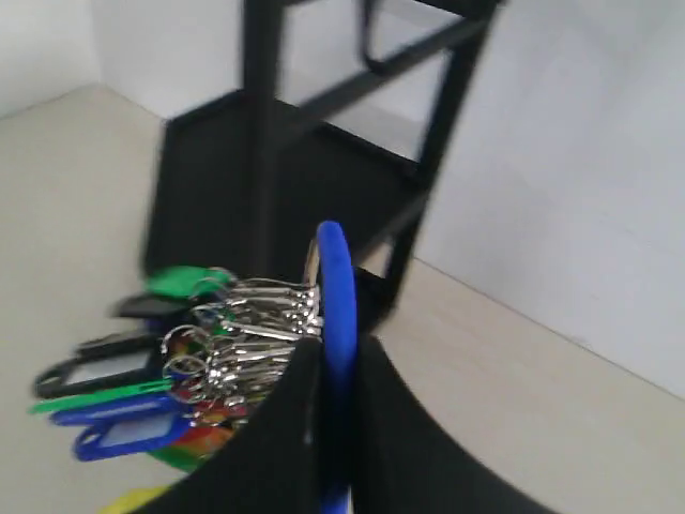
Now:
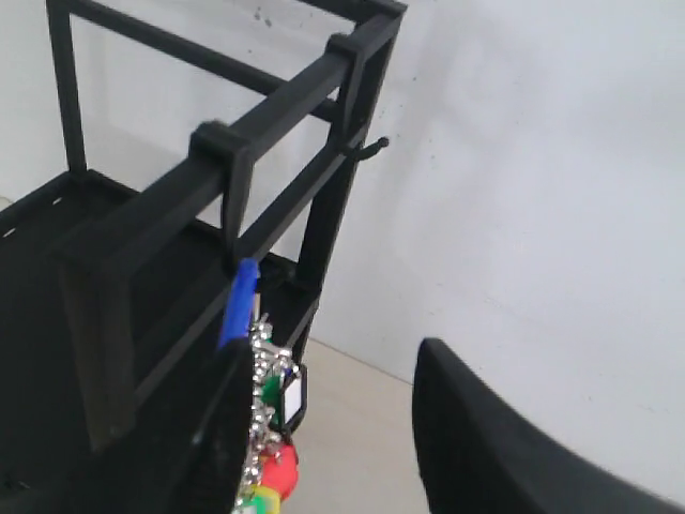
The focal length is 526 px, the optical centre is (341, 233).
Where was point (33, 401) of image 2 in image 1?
[196, 234]
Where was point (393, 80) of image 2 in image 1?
out of view
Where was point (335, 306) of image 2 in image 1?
[455, 232]
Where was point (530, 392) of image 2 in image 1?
[655, 333]
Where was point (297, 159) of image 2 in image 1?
[426, 78]
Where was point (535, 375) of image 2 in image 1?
[661, 313]
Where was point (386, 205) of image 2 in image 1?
[509, 121]
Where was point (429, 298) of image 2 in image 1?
[549, 222]
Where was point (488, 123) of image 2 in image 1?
[615, 25]
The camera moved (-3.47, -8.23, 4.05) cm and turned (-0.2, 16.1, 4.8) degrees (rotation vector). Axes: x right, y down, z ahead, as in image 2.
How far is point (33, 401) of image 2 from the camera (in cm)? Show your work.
In image 1: (196, 234)
Lens distortion: small
With the camera's turn undone = (196, 234) rotated by (0.2, -16.1, -4.8) degrees = (19, 253)
Disparity in y = 253 − 401 = -148 px
Pixels from centre = 253 − 233 = 20 px
Depth = (focal length × move down − pixels from centre × move ahead) ÷ disparity = (526 × (-8.23) − 20 × 4.05) ÷ (-148) = (-4328.98 − 81) ÷ (-148) = -4409.98 ÷ (-148) = 29.8 cm
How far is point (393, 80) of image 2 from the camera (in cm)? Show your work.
In image 1: out of view, so can't triangulate
Depth by eye ≈ 37.9 cm
